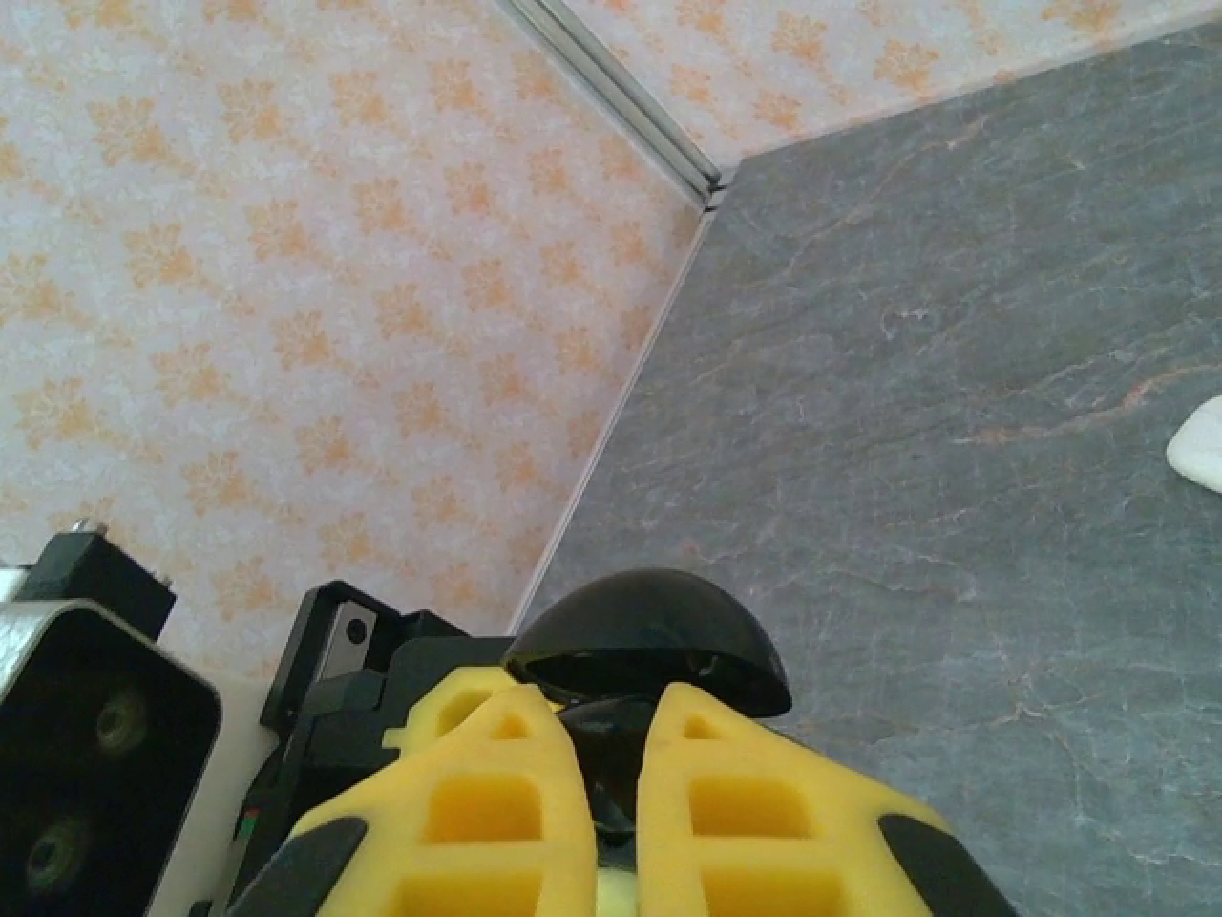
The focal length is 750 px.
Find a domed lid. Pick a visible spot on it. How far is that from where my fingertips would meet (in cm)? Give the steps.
Where the fingertips would meet: pixel (621, 733), depth ≈ 9.3 cm
Domed lid: pixel (634, 631), depth ≈ 10.3 cm
Forward = object depth - fingertip depth = 10.3 - 9.3 = 1.0 cm
Right of the fingertips ≈ 0.2 cm
Down from the fingertips ≈ -1.1 cm
Straight-line distance = √(forward² + right² + down²) = √(1.0² + 0.2² + (-1.1)²) = 1.5 cm
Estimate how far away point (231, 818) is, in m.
0.15
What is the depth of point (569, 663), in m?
0.11
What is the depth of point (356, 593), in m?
0.18
